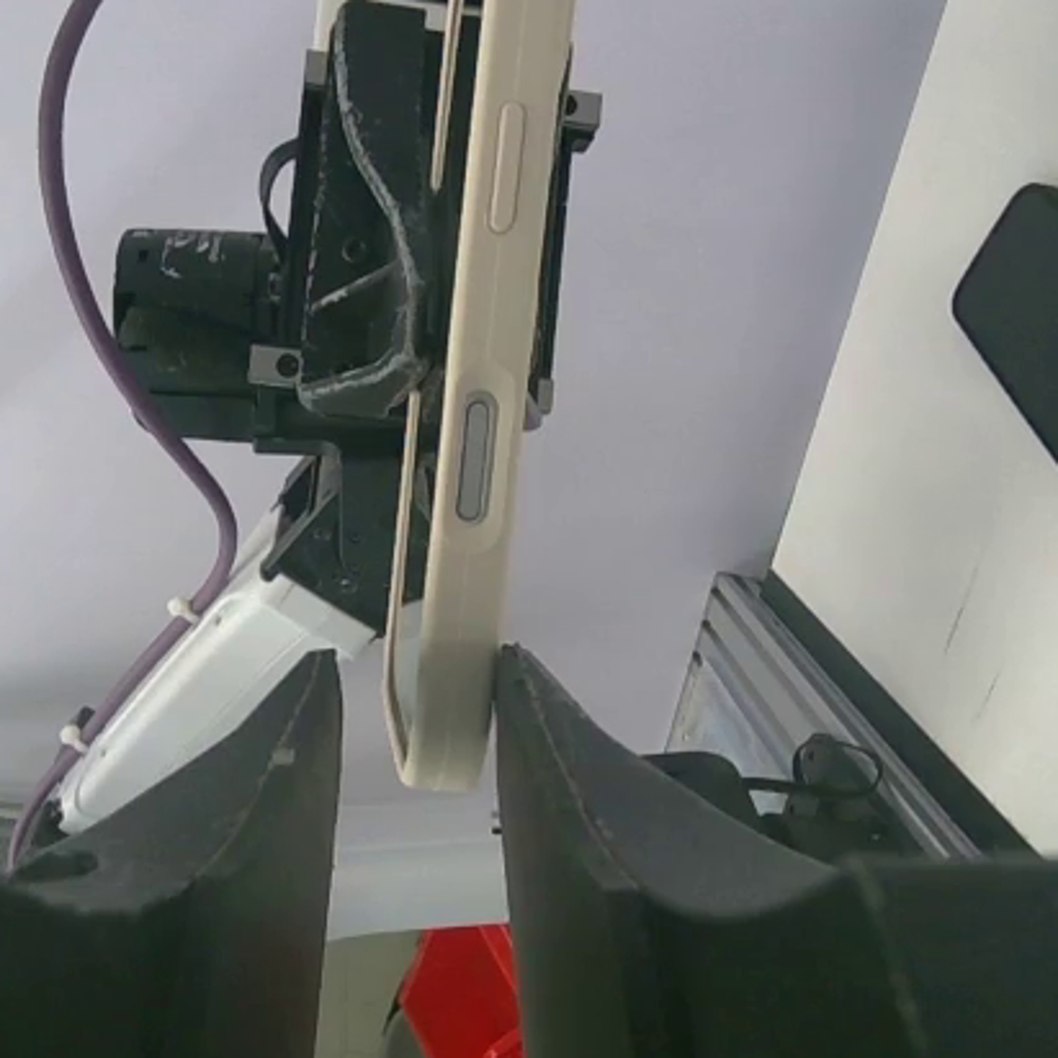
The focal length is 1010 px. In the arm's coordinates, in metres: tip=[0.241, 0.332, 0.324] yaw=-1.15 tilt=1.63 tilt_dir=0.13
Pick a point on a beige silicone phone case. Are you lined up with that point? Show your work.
Beige silicone phone case: at (523, 45)
Spot straight below the gripper: (422, 667)
Gap right in the image ~ 0.080 m
Gap up in the image ~ 0.040 m
Image right, in the arm's axes = (cos(yaw), sin(yaw)) = (cos(-1.15), sin(-1.15)) = (0.408, -0.913)
Image up, in the arm's axes = (-sin(yaw), cos(yaw)) = (0.913, 0.408)
Move = gap right * image right + gap up * image up = 0.080 * (0.408, -0.913) + 0.040 * (0.913, 0.408) = (0.069, -0.057) m
Goal = tip + move = (0.241, 0.332) + (0.069, -0.057) = (0.310, 0.275) m
Length of the move = sqrt(0.069**2 + (-0.057)**2) = 0.089 m
Lined up (within 0.02 m)? 0.089 >= 0.02, so no
